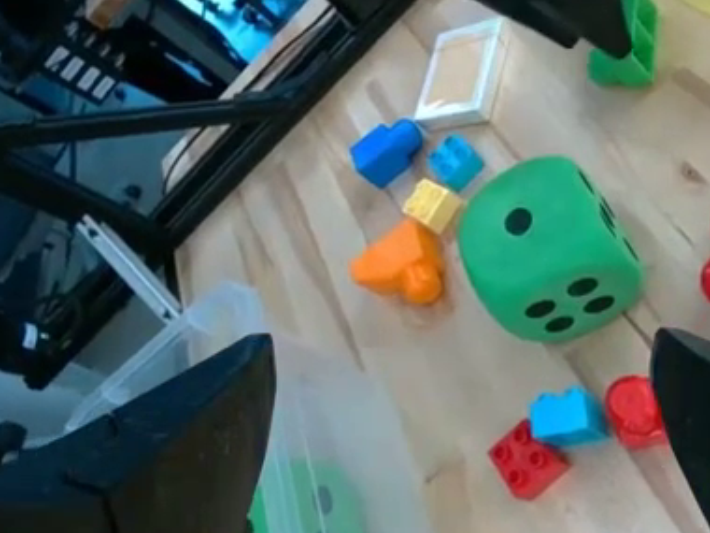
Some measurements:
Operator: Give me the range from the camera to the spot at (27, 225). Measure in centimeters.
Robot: 269.7 centimeters
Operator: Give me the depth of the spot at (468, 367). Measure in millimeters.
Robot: 403 millimeters
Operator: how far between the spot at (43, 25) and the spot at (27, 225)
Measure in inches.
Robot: 49.6 inches
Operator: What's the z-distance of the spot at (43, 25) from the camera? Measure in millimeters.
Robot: 1667 millimeters
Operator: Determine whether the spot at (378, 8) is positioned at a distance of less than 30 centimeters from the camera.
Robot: No
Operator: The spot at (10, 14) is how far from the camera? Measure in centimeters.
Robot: 168.3 centimeters
